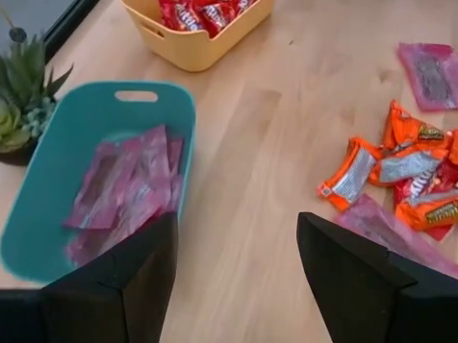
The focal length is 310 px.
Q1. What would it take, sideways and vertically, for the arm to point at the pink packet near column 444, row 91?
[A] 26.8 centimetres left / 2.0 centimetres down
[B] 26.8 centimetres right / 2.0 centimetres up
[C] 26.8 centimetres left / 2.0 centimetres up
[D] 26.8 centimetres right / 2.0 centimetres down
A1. B

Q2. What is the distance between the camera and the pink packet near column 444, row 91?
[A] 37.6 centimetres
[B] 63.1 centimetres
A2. A

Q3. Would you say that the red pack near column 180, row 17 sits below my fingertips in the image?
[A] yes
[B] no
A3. B

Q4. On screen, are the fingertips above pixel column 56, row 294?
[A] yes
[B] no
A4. A

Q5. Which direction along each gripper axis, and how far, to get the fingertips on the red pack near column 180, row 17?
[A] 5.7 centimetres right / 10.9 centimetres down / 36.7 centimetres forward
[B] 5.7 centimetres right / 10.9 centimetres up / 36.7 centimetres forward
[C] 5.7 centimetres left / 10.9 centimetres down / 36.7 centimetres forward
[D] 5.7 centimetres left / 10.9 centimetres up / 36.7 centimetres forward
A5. D

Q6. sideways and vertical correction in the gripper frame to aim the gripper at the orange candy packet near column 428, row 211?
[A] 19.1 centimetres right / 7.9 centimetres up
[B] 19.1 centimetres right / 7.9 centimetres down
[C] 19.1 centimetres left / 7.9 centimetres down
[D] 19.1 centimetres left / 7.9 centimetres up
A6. B

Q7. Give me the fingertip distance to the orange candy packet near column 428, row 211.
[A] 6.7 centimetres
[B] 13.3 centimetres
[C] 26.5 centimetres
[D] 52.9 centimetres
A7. C

